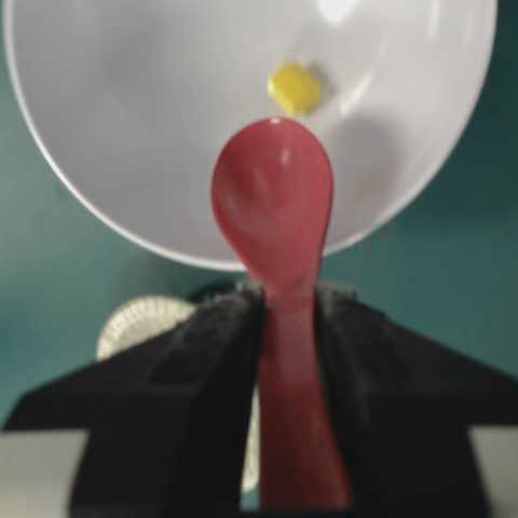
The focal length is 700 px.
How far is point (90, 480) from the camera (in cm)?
7.0
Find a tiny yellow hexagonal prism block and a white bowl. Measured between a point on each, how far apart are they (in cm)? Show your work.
Tiny yellow hexagonal prism block: pixel (294, 86), depth ≈ 23.0 cm
White bowl: pixel (133, 89), depth ≈ 22.6 cm
Gap across the image ≈ 5.2 cm
Depth gap = 23.0 - 22.6 = 0.4 cm
Straight-line distance = √(gap across the image² + depth gap²) = √(5.2² + 0.4²) = 5.2 cm
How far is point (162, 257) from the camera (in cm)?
27.2
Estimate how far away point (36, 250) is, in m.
0.286
